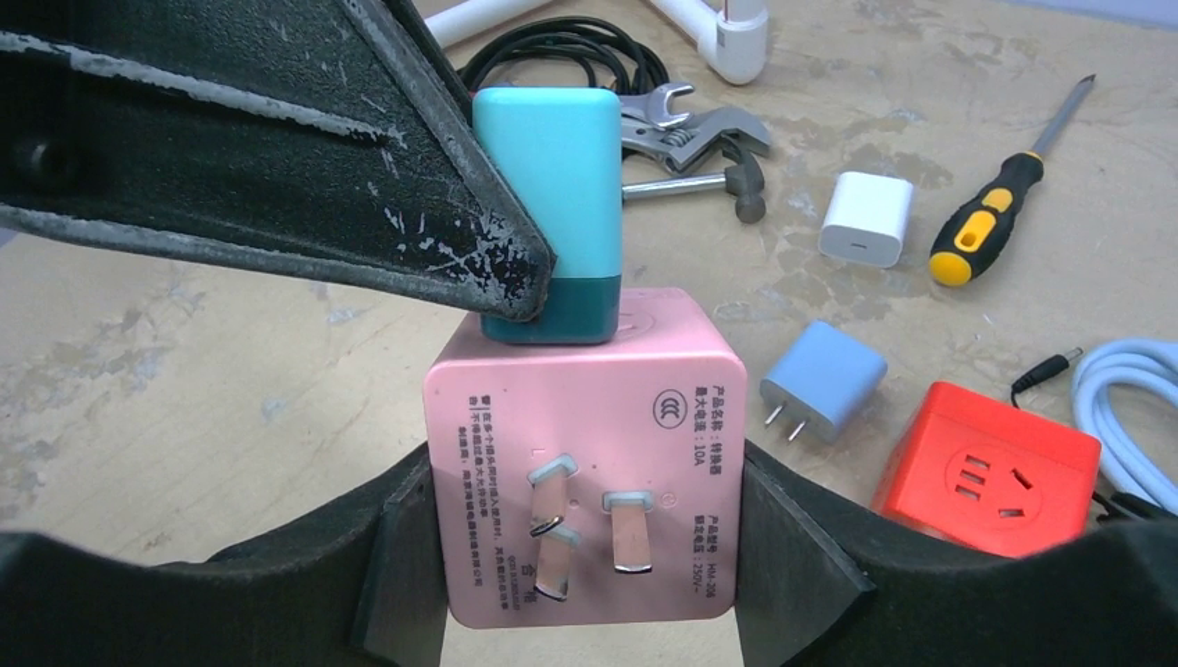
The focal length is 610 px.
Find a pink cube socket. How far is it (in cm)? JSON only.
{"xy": [586, 437], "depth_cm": 11.4}
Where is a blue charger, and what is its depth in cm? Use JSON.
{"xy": [820, 382], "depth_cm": 27.6}
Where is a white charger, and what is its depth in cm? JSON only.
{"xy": [864, 225], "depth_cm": 31.6}
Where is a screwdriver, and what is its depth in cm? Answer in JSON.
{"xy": [975, 232], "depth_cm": 29.9}
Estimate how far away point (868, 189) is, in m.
0.328
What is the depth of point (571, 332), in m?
0.112
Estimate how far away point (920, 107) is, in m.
0.390
